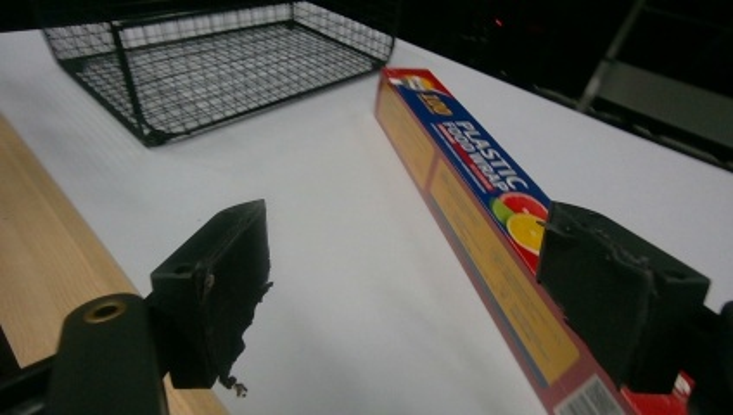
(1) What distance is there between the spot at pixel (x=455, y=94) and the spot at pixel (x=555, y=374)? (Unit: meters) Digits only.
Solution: 0.365
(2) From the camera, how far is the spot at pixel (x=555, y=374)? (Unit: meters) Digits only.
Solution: 0.186
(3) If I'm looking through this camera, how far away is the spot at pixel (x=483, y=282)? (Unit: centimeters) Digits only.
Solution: 23.9
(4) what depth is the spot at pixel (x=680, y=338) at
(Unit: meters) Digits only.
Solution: 0.065
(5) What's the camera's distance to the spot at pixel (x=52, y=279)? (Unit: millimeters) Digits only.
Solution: 237
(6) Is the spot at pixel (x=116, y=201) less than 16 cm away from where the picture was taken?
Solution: No
